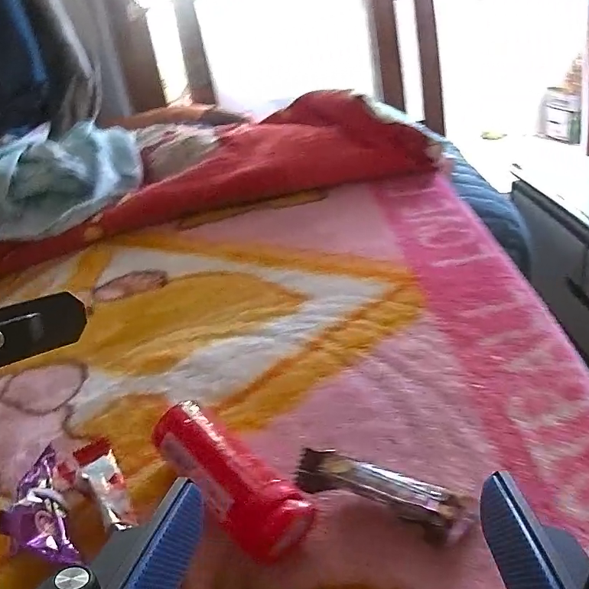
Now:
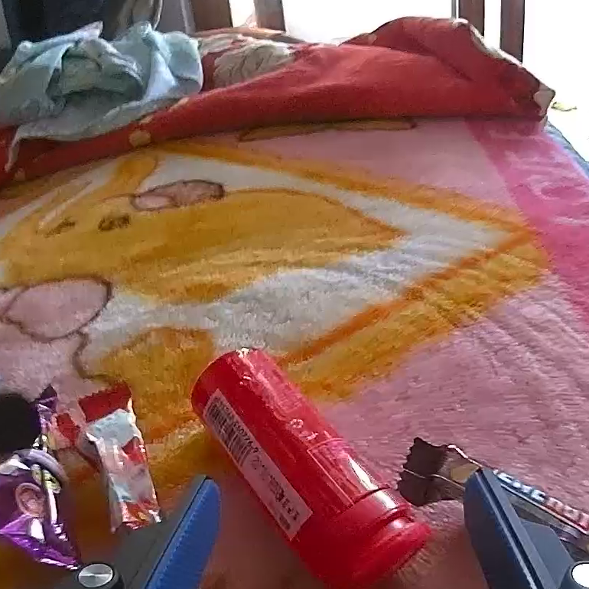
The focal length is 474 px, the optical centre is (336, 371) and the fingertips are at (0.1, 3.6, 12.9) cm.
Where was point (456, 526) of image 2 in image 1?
[342, 507]
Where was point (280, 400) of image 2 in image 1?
[211, 434]
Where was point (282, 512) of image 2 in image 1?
[219, 509]
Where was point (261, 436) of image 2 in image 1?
[200, 460]
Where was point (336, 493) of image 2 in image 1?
[254, 492]
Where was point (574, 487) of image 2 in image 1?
[436, 470]
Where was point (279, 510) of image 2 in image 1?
[217, 508]
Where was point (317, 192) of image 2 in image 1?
[240, 271]
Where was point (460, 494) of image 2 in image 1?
[342, 484]
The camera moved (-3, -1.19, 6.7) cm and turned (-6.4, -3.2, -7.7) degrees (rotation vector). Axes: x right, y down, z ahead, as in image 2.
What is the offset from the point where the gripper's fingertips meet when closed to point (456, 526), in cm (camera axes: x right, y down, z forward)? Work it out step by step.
Same point in image 1: (342, 507)
Lens distortion: too large to triangulate
Depth by eye ≈ 14.3 cm
Right of the camera ≈ 3.9 cm
Down from the camera ≈ 5.0 cm
Offset = (right, down, depth) - fingertips = (3.9, 5.0, 14.3) - (0.1, 3.6, 12.9) = (3.8, 1.4, 1.4) cm
If I closed now, would that point be between the fingertips? maybe
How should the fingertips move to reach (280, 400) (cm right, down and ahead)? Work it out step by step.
Same point in image 1: (211, 434)
Lens distortion: too large to triangulate
Depth by eye ≈ 14.7 cm
Right of the camera = (x - centre x) * depth / focal length = (280 - 336) * 14.7 / 474 = -1.7 cm
Down from the camera = (y - centre y) * depth / focal length = (400 - 371) * 14.7 / 474 = 0.9 cm
Offset = (right, down, depth) - fingertips = (-1.7, 0.9, 14.7) - (0.1, 3.6, 12.9) = (-1.8, -2.7, 1.8) cm
If I closed now, would that point be between the fingertips? no
